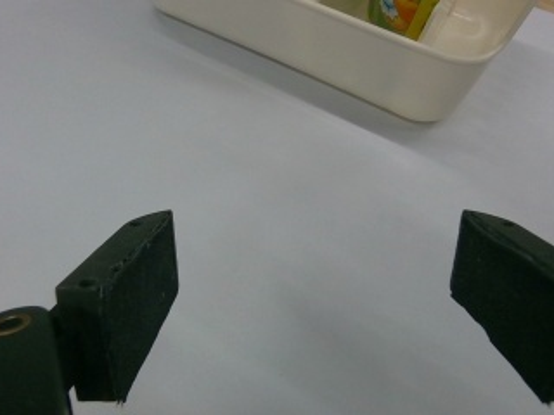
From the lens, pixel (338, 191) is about 7.2 inches away.
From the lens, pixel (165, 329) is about 5.7 inches away.
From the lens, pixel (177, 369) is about 5.4 inches away.
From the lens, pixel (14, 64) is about 8.7 inches away.
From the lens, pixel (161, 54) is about 9.2 inches away.
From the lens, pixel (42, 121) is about 7.8 inches away.
